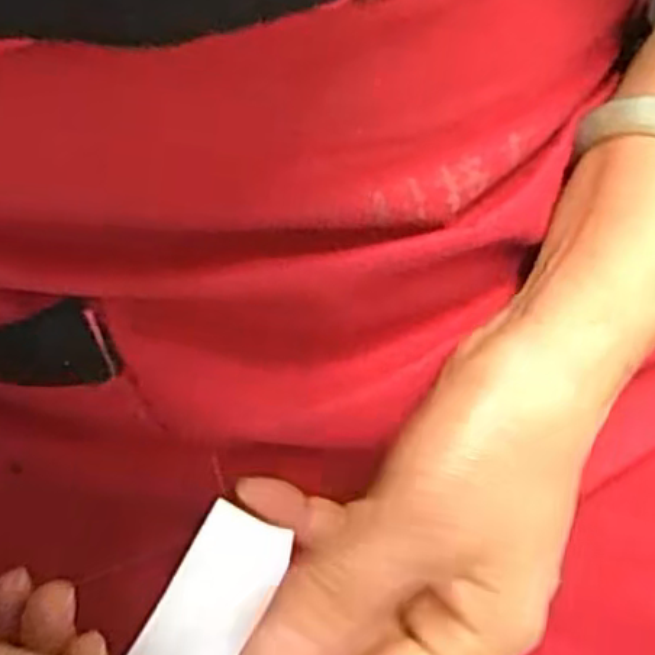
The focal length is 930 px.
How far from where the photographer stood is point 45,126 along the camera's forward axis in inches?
8.84

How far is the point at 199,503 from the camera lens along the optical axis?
1.105 feet

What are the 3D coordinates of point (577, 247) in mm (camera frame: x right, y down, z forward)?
(73, -24, 266)

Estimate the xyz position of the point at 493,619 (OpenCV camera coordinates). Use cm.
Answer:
(4.4, 7.7, 24.3)

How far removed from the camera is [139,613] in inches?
13.03

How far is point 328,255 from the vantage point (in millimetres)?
254

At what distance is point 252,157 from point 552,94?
0.321 ft

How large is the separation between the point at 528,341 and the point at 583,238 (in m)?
0.04

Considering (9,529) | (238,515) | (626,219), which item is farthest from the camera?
(9,529)

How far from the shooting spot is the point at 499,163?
0.27 meters

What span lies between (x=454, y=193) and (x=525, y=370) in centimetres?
5.6

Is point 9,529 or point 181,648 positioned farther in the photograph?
point 9,529

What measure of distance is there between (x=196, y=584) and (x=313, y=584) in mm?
56

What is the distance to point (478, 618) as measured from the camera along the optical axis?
24.4 centimetres

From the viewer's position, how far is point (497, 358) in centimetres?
24.8

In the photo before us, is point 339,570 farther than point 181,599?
No

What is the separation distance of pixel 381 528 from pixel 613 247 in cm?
10.1

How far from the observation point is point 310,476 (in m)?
0.34

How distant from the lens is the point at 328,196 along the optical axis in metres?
0.25

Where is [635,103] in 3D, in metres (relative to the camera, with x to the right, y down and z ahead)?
(0.090, -0.065, 0.265)

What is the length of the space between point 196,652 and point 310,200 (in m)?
0.13

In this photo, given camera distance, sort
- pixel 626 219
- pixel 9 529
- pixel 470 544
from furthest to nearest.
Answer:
pixel 9 529
pixel 626 219
pixel 470 544

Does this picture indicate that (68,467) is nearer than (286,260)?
No
